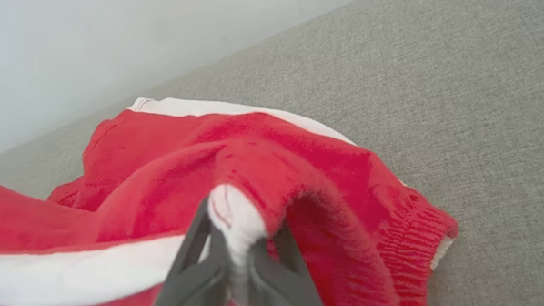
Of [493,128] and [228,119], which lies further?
[228,119]

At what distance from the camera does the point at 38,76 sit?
59.8 cm

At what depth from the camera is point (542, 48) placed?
0.714 feet

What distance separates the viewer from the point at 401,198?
0.602 ft

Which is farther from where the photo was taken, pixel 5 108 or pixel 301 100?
pixel 5 108

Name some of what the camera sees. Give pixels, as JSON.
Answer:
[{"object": "garment", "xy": [184, 195]}]

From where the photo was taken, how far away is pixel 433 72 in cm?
24.0

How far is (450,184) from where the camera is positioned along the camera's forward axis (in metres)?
0.195

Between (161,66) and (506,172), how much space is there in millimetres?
464

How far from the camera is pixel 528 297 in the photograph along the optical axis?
0.157 metres

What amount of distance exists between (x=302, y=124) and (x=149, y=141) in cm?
12.3

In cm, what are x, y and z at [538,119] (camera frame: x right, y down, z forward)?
(11.4, -1.4, 19.5)

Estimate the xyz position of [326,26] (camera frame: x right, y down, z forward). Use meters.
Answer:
(0.039, -0.093, 0.333)

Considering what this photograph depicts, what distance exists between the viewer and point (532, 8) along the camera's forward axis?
9.37 inches

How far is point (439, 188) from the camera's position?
19.6 centimetres

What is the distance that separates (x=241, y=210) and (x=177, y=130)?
0.230m

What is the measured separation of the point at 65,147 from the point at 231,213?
0.372 metres

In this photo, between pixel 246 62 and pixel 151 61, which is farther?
pixel 151 61
